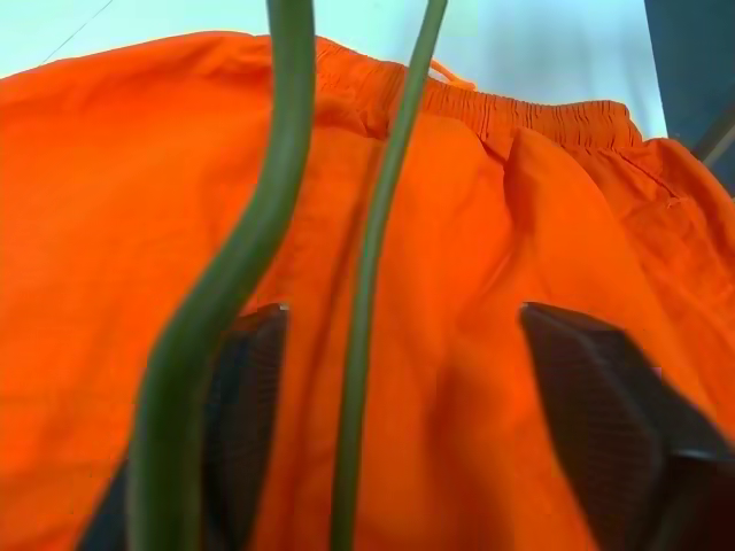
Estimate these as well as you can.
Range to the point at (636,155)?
Roughly 21.9 cm
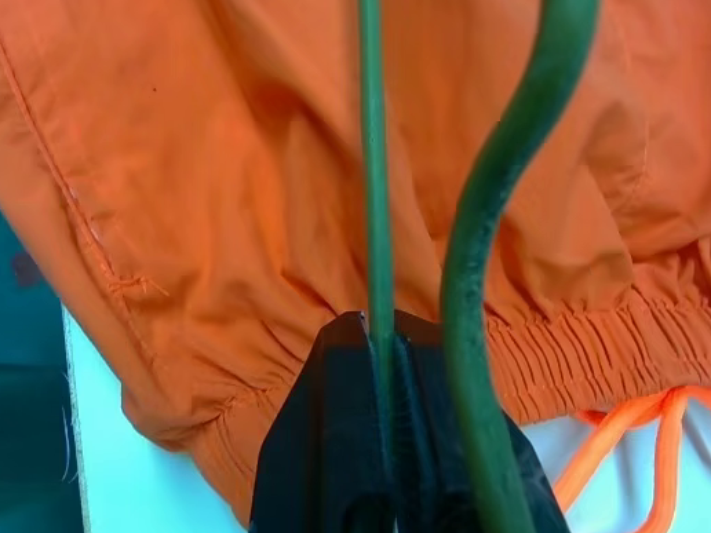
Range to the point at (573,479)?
Roughly 12.7 cm
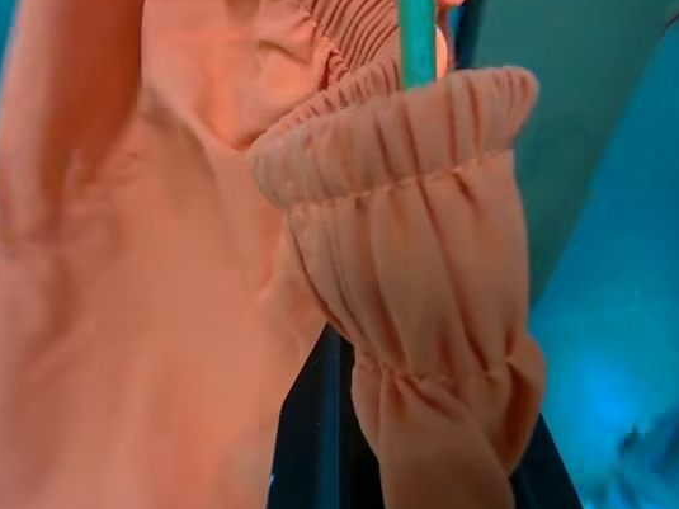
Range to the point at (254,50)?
Roughly 12.0 cm
